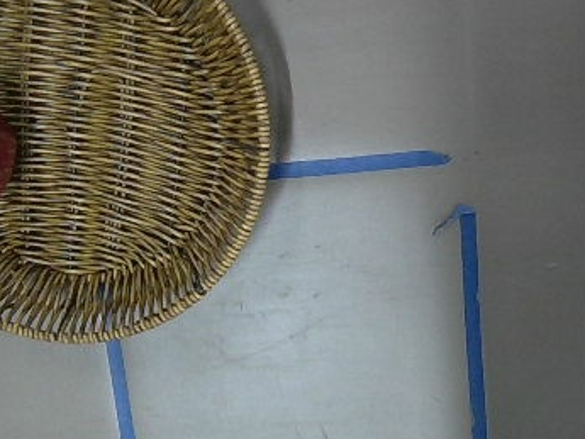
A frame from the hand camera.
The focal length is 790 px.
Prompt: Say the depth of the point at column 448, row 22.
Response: 46.5 cm.

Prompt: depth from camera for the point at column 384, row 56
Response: 47.4 cm.

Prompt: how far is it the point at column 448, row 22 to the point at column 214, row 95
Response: 14.5 cm.

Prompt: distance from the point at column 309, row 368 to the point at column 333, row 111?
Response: 16.8 cm.

